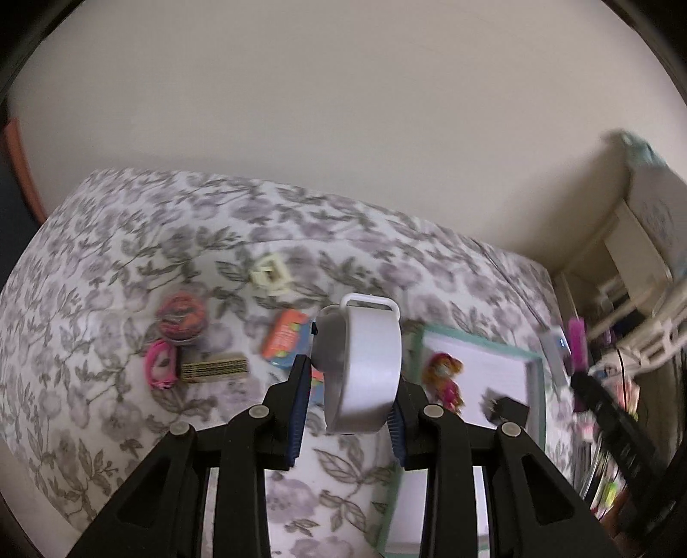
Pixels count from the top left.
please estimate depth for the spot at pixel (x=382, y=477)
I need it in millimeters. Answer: 240 millimeters
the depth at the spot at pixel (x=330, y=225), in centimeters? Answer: 42.9 centimeters
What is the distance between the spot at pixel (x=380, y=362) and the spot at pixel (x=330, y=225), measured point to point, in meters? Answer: 0.372 meters
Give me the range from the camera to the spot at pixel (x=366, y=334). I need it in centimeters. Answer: 8.8 centimeters
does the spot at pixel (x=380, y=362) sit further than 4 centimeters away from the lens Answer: yes
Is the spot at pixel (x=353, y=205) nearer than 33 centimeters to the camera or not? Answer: no
